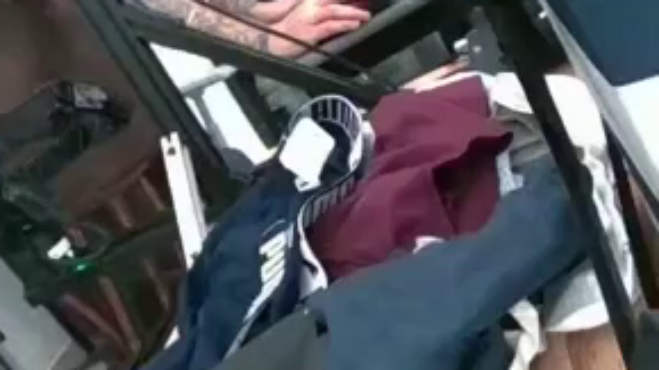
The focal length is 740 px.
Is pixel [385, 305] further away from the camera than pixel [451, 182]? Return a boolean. False
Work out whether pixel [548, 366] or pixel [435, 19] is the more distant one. pixel [435, 19]
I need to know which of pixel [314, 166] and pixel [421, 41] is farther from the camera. pixel [421, 41]
